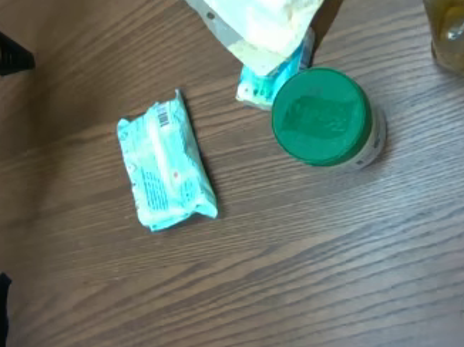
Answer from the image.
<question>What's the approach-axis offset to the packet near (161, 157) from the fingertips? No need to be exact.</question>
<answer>around 304 millimetres</answer>
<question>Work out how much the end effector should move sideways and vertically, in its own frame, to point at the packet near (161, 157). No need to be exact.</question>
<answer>left by 84 millimetres / down by 133 millimetres</answer>
